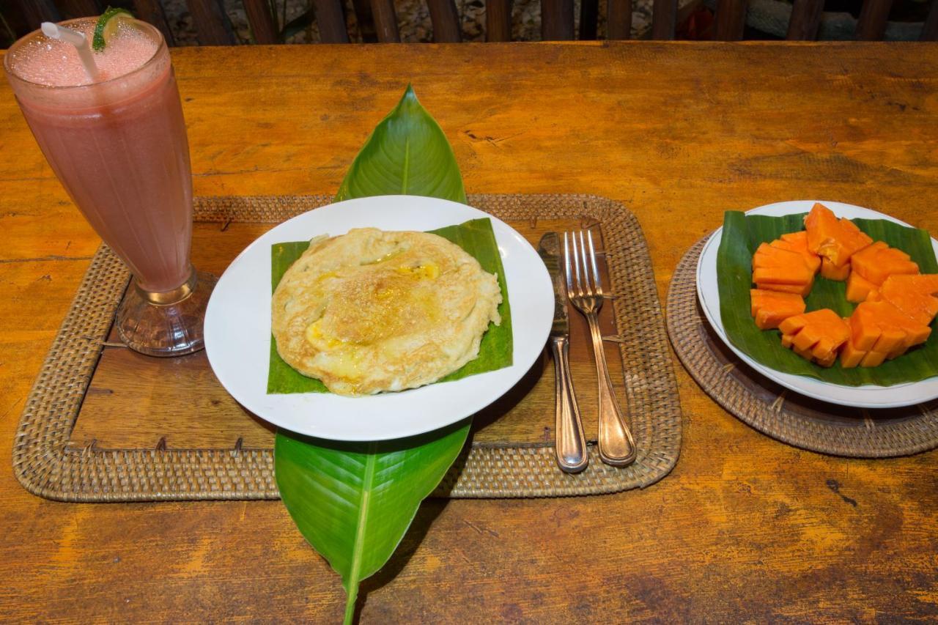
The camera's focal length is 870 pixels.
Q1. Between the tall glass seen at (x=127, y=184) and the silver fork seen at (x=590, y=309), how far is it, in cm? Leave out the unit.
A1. 30.2

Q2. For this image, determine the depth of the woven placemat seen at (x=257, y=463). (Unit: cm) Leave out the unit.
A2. 51.9

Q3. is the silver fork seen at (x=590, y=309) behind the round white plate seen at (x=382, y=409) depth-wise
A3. yep

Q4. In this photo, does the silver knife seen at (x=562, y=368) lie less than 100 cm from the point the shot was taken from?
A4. yep

